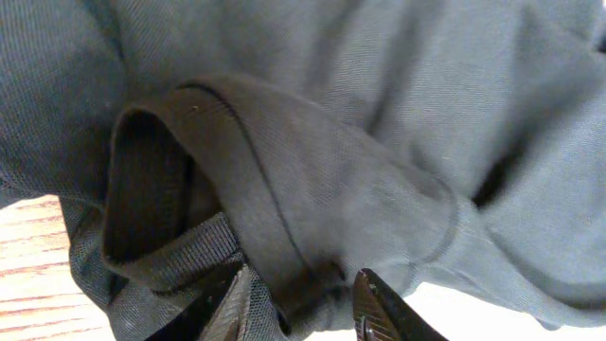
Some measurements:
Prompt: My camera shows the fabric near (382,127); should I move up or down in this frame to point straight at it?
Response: Up.

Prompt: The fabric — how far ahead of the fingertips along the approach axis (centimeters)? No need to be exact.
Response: 5 cm.

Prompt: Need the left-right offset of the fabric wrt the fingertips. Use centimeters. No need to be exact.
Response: Right by 3 cm.

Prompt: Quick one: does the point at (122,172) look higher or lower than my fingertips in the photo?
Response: Higher.

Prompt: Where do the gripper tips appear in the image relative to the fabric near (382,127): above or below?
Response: Below.

